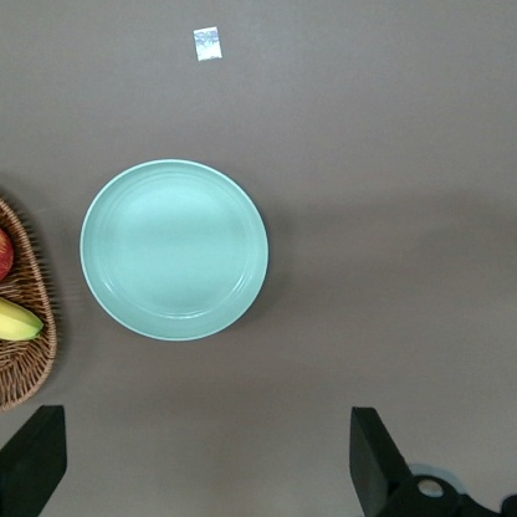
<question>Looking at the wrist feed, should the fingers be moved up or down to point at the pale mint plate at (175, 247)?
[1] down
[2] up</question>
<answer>[2]</answer>
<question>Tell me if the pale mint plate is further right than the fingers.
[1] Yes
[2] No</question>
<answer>[2]</answer>
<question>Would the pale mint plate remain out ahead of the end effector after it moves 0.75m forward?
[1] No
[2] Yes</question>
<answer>[1]</answer>
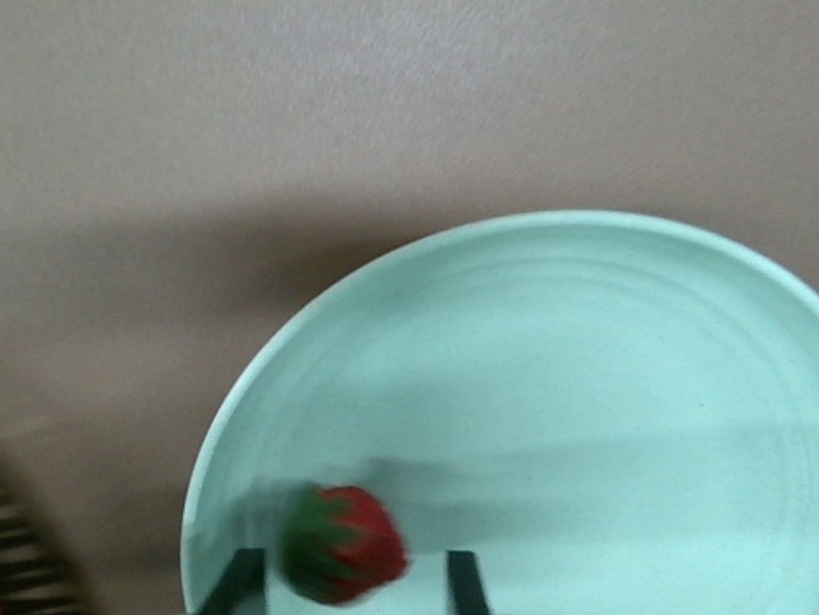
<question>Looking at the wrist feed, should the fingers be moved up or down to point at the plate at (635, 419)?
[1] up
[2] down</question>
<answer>[1]</answer>
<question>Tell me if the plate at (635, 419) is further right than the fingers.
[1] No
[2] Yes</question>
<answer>[2]</answer>
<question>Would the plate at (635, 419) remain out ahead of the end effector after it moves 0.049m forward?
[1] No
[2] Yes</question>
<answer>[1]</answer>
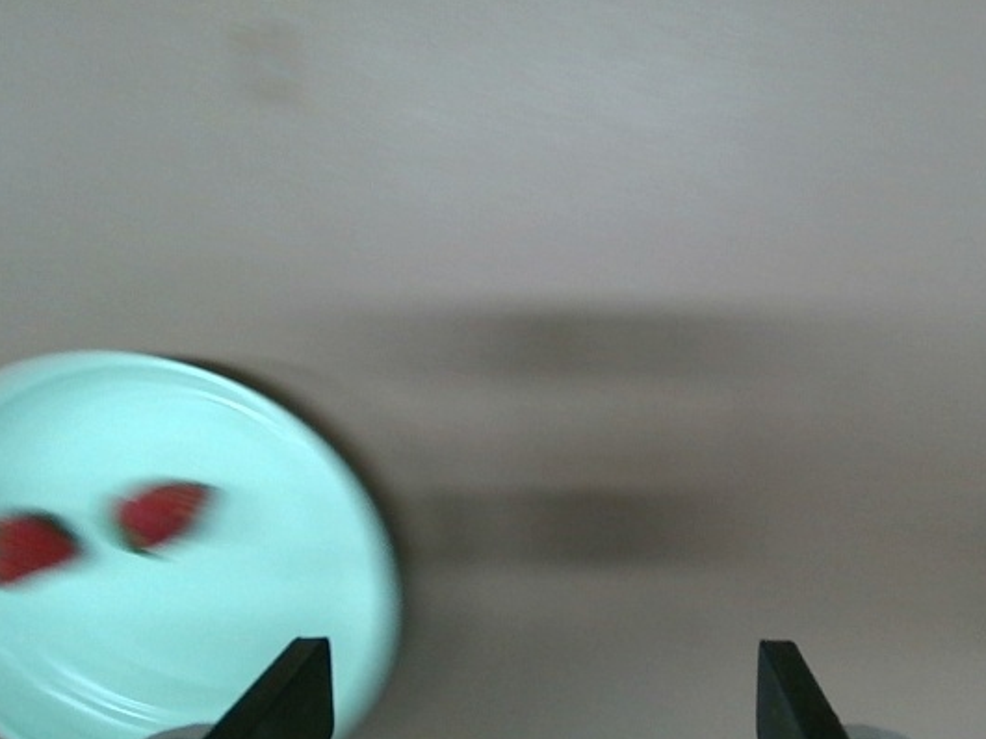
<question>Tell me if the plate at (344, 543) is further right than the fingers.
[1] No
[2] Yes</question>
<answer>[1]</answer>
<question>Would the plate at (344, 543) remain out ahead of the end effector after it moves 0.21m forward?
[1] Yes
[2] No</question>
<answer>[2]</answer>
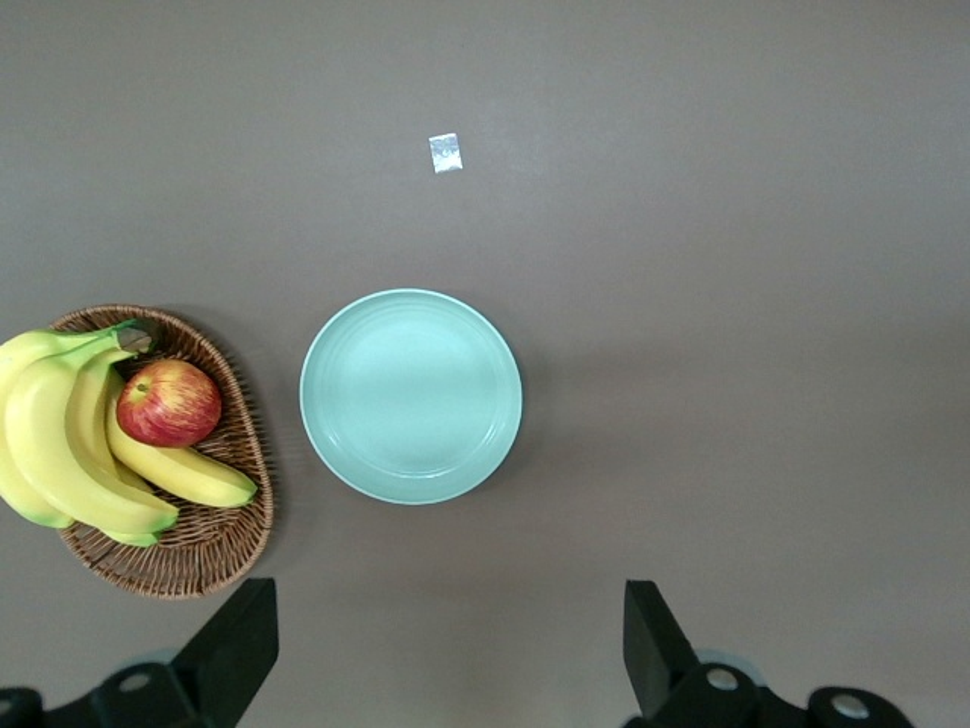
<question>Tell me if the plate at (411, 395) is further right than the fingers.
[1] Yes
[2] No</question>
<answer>[2]</answer>
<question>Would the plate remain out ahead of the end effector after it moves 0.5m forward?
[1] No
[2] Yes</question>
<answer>[1]</answer>
